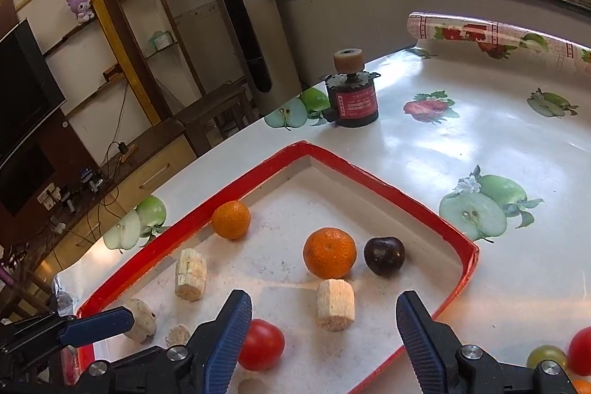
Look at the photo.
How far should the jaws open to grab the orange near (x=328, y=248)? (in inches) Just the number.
1.4
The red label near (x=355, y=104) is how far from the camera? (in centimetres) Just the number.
31.8
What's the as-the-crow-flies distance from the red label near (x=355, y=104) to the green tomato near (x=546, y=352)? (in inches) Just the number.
12.0
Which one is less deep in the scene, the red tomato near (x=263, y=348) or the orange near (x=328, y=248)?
red tomato
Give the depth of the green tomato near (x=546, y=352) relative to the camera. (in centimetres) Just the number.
11.8
